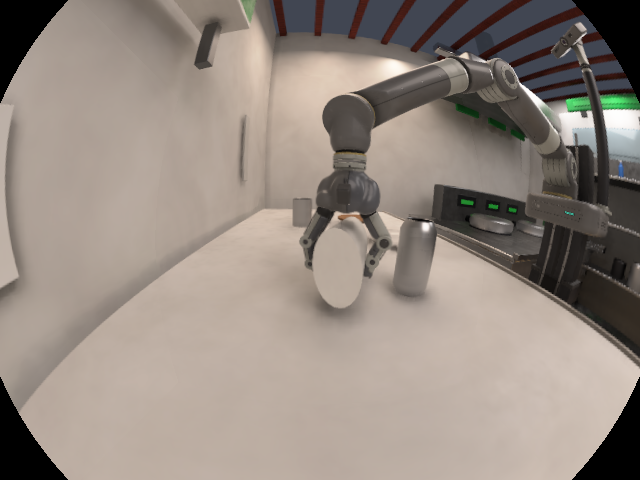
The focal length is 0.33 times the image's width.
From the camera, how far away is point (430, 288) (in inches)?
17.30

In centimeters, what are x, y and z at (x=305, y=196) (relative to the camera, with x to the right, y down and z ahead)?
(-14.7, -44.0, 208.4)

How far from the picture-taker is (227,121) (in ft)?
3.04

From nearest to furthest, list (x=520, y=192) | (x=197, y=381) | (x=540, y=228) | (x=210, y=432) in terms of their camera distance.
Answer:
(x=210, y=432) → (x=197, y=381) → (x=540, y=228) → (x=520, y=192)

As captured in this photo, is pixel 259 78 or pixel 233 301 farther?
pixel 259 78

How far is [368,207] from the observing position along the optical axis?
1.071 feet

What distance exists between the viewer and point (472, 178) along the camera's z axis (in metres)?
2.10

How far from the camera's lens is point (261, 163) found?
71.50 inches

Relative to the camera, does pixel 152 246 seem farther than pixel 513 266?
No

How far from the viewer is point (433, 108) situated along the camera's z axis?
185.9 cm

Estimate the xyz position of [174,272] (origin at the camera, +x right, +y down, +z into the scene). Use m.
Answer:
(-0.392, 0.087, 0.466)

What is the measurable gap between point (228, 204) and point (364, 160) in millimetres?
961

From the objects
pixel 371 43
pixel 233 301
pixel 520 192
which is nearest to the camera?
pixel 233 301

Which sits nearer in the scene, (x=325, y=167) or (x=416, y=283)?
(x=416, y=283)

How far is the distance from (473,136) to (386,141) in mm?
1302

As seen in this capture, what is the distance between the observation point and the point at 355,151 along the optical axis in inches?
12.61

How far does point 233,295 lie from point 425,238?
1.300 feet

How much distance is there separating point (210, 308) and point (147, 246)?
31.5 cm

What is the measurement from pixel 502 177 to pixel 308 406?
11.253 feet

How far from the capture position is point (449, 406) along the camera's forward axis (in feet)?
0.50

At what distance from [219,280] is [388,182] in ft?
6.63

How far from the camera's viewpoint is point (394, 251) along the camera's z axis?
2.327ft

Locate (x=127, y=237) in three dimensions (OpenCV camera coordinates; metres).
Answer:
(-0.475, -0.006, 0.363)
